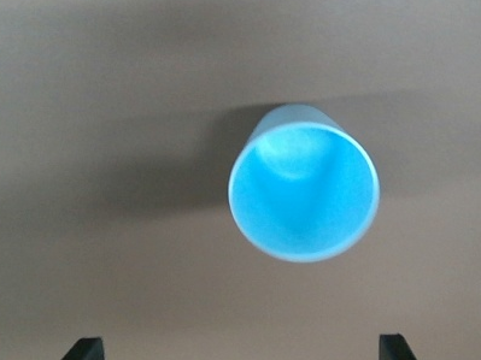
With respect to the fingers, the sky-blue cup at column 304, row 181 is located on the right.
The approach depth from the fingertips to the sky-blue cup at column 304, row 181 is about 169 millimeters.
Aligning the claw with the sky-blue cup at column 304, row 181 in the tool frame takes 33 millimeters to the right and 34 millimeters up.
